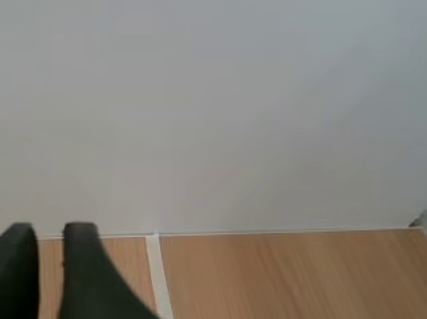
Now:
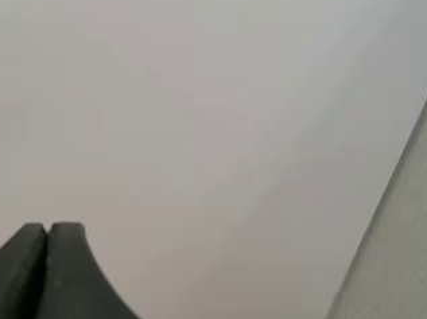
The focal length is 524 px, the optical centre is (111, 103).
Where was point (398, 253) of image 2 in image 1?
out of view
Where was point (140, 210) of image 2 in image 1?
[244, 69]
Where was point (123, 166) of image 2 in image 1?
[227, 12]
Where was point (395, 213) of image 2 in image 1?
out of view
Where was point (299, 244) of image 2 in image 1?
out of view
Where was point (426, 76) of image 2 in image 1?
out of view
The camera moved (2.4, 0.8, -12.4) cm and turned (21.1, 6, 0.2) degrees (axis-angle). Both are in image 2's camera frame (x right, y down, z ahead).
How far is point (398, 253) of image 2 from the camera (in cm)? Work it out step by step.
Same point in image 1: out of view, so can't triangulate
Estimated depth ≈ 48.1 cm
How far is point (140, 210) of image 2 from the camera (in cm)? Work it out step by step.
Same point in image 1: (244, 69)
Lens distortion: small
With the camera's turn undone = (244, 69) rotated by (-21.1, -6, -0.2) degrees = (191, 265)
Shift in y = 265 − 210 = 55 px
Pixels from centre = 265 − 103 = 162 px
Depth = (focal length × move down − pixels from centre × move ahead) / shift = (524 × 0.8 − 162 × (-12.4)) / 55 = (419.2 − (-2008.8)) / 55 = 2428 / 55 = 44.1 cm
